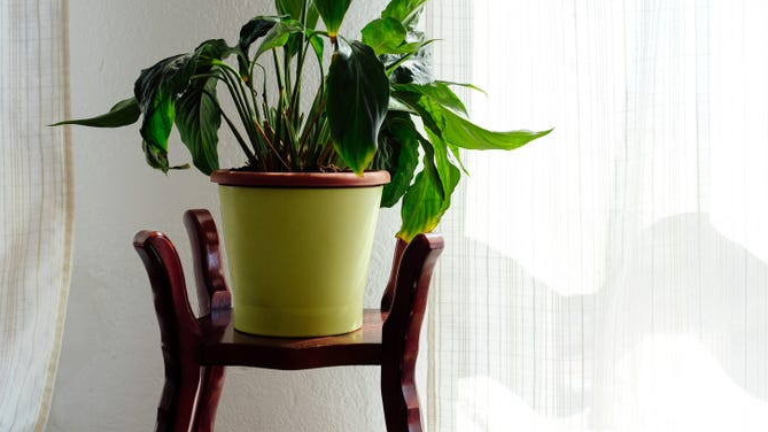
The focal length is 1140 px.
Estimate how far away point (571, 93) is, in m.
1.45
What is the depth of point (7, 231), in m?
1.45
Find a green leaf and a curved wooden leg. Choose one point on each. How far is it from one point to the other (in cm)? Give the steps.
Green leaf: at (456, 121), depth ≈ 119.2 cm
Curved wooden leg: at (176, 370), depth ≈ 112.9 cm
Offset across the image ≈ 37.1 cm
Depth offset = 119.2 - 112.9 = 6.3 cm
Distance = √(offset across the image² + depth offset²) = √(37.1² + 6.3²) = 37.6 cm
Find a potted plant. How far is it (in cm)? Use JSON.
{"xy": [312, 136], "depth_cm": 119.1}
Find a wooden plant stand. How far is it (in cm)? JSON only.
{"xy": [238, 348], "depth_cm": 112.6}
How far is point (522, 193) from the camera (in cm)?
144.7
